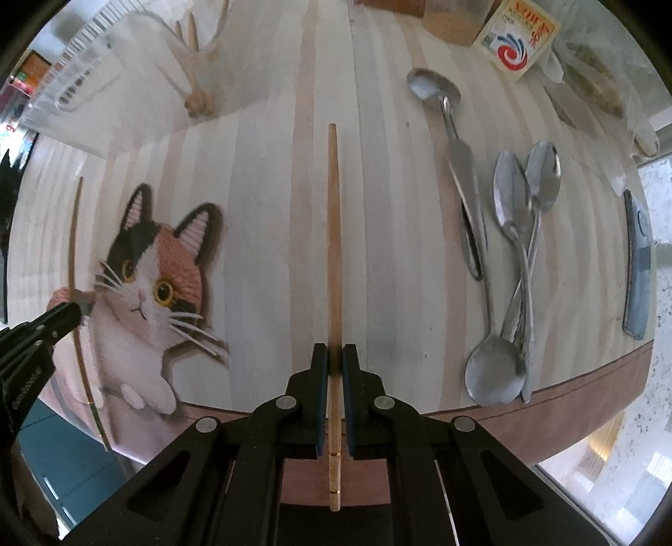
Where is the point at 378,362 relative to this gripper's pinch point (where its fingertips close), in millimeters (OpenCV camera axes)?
(21, 4, 3)

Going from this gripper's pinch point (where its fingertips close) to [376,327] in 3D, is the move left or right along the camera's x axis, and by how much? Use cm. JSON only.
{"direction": "right", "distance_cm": 2.0}

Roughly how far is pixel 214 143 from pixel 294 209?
0.077 m

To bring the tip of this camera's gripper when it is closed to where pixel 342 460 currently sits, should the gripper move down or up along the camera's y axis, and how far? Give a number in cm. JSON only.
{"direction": "down", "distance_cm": 6.7}

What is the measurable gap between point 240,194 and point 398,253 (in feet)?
0.312

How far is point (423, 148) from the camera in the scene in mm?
135

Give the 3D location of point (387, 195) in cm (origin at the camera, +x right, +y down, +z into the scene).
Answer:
(2.8, -4.9, 13.4)

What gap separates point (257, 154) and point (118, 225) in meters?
0.119

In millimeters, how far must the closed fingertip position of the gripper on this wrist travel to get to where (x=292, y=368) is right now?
26

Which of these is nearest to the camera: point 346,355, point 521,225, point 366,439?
point 366,439

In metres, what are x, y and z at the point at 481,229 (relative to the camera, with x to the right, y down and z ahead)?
(0.085, -0.032, 0.131)

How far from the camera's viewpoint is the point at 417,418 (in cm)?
6.9

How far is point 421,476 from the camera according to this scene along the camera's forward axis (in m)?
0.047

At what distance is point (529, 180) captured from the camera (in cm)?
13.1

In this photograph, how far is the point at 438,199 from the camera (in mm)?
134

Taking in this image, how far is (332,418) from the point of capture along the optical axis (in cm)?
12.1

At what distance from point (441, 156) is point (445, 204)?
3.2cm

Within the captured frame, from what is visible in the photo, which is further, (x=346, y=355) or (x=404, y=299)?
(x=404, y=299)

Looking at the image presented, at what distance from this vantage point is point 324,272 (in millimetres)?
134

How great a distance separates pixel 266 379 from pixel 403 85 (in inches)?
8.22

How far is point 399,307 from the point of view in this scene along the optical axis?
5.22 inches

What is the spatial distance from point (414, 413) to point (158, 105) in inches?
10.63

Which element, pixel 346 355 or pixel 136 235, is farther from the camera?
pixel 136 235

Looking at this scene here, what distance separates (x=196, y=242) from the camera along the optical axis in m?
0.136

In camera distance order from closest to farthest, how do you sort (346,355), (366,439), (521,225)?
(366,439) → (346,355) → (521,225)

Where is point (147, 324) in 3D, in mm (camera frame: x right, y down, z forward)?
(-122, 25, 136)

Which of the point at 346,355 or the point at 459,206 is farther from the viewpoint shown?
the point at 459,206
